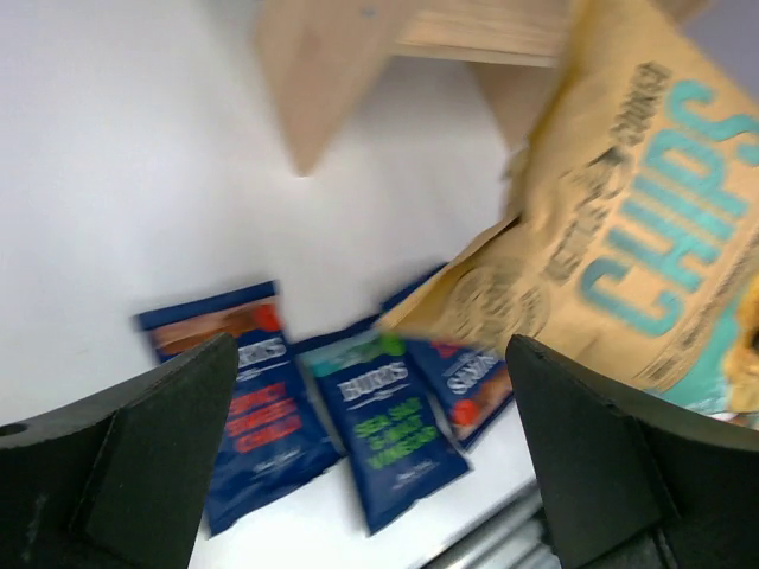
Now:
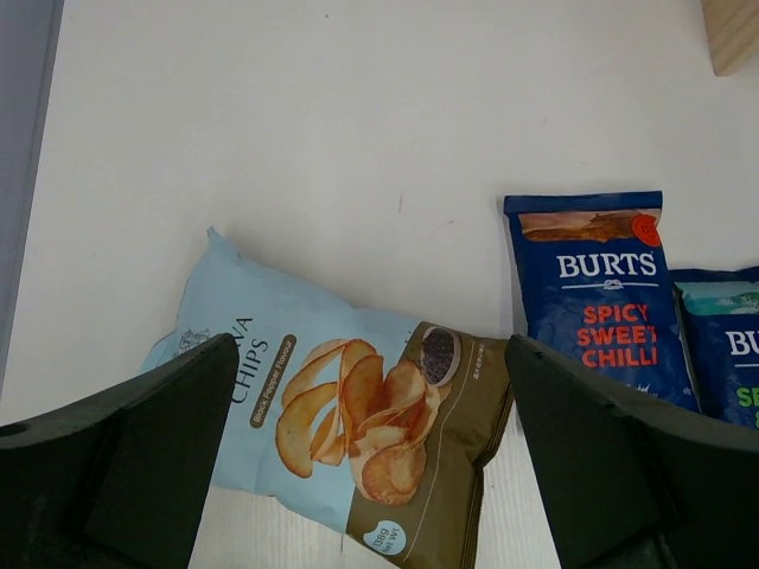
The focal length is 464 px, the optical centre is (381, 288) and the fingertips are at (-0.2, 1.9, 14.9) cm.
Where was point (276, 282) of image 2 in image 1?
out of view
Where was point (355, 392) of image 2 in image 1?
out of view
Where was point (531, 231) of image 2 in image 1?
[168, 345]
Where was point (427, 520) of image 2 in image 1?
out of view
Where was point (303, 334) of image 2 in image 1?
out of view
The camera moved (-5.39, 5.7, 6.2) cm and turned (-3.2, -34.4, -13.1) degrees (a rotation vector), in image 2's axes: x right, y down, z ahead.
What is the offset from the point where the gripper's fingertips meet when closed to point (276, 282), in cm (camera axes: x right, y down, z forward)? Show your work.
Match in image 1: out of view, so can't triangulate
Estimated depth: about 32.6 cm
Right of the camera = (x - centre x) * depth / focal length = (276 - 381) * 32.6 / 464 = -7.4 cm
Down from the camera = (y - centre y) * depth / focal length = (282 - 288) * 32.6 / 464 = -0.4 cm
From the fingertips = (right, down, depth) - fingertips = (-7.4, -0.4, 32.6) - (-0.2, 1.9, 14.9) = (-7.2, -2.3, 17.7) cm
Between the fingers? no
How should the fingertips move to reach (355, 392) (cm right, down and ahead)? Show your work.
Match in image 1: out of view, so can't triangulate
Estimated depth: about 29.5 cm
Right of the camera = (x - centre x) * depth / focal length = (355 - 381) * 29.5 / 464 = -1.7 cm
Down from the camera = (y - centre y) * depth / focal length = (392 - 288) * 29.5 / 464 = 6.6 cm
From the fingertips = (right, down, depth) - fingertips = (-1.7, 6.6, 29.5) - (-0.2, 1.9, 14.9) = (-1.5, 4.7, 14.6) cm
Between the fingers? no
